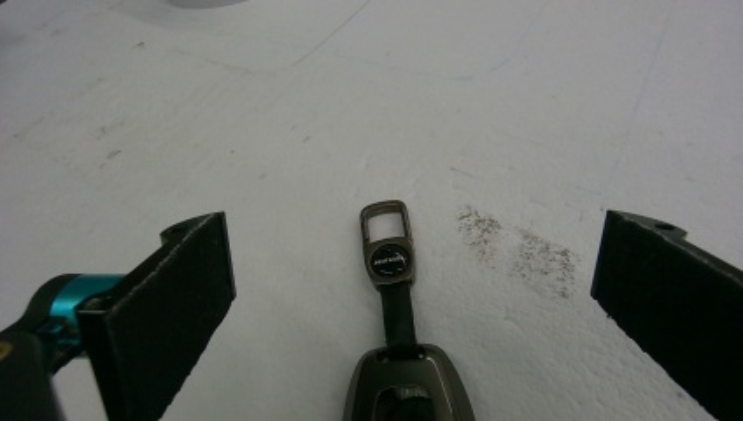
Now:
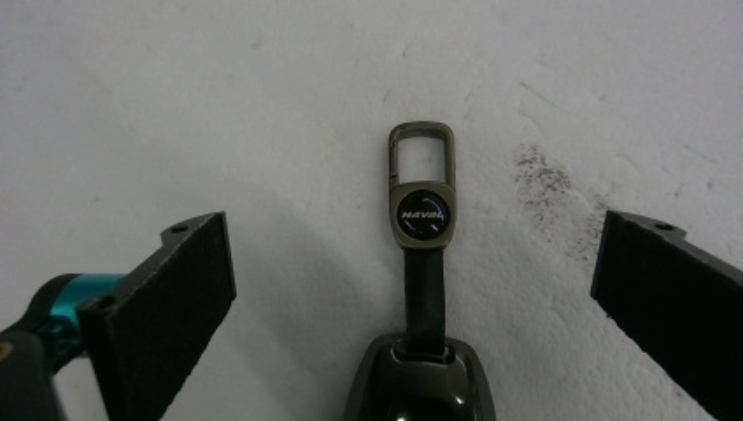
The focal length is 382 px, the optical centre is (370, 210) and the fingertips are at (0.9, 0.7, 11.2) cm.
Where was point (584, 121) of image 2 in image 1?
[500, 184]
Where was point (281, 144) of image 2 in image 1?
[281, 235]
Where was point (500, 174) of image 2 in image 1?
[446, 228]
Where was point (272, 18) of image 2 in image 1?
[273, 158]
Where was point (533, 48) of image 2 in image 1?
[455, 147]
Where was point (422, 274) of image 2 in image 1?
[395, 301]
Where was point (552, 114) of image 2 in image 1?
[477, 184]
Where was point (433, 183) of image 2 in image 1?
[395, 238]
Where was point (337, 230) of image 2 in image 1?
[328, 288]
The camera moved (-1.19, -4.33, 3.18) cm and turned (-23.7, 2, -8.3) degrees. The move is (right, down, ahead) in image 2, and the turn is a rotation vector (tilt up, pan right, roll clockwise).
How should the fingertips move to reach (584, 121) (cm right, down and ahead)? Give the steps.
In image 1: (500, 184)
Lens distortion: small
Without the rotation = (500, 184) rotated by (23.7, -2, 8.3) degrees = (514, 34)
Shift in y = 34 - 121 = -87 px
Pixels from centre = 34 - 210 = -176 px
Depth = (focal length * move down - pixels from centre * move ahead) / shift = (382 * (-4.33) - (-176) * 3.18) / (-87) = (-1654.06 - (-559.68)) / (-87) = -1094.38 / (-87) = 12.6 cm
Right of the camera = (x - centre x) * depth / focal length = (584 - 370) * 12.6 / 382 = 7.1 cm
Down from the camera = (y - centre y) * depth / focal length = (121 - 210) * 12.6 / 382 = -2.9 cm
Offset = (right, down, depth) - fingertips = (7.1, -2.9, 12.6) - (0.9, 0.7, 11.2) = (6.2, -3.6, 1.4) cm
Would closing now pinch that exact spot? no
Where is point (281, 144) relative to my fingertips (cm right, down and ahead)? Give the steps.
In image 1: (281, 235)
Lens distortion: small
Without the rotation = (281, 235) rotated by (23.7, -2, 8.3) degrees = (269, 56)
Shift in y = 56 - 144 = -88 px
Pixels from centre = 56 - 210 = -154 px
Depth = (focal length * move down - pixels from centre * move ahead) / shift = (382 * (-4.33) - (-154) * 3.18) / (-88) = (-1654.06 - (-489.72)) / (-88) = -1164.34 / (-88) = 13.2 cm
Right of the camera = (x - centre x) * depth / focal length = (281 - 370) * 13.2 / 382 = -3.1 cm
Down from the camera = (y - centre y) * depth / focal length = (144 - 210) * 13.2 / 382 = -2.3 cm
Offset = (right, down, depth) - fingertips = (-3.1, -2.3, 13.2) - (0.9, 0.7, 11.2) = (-4.0, -3.0, 2.0) cm
Would closing now pinch that exact spot? no
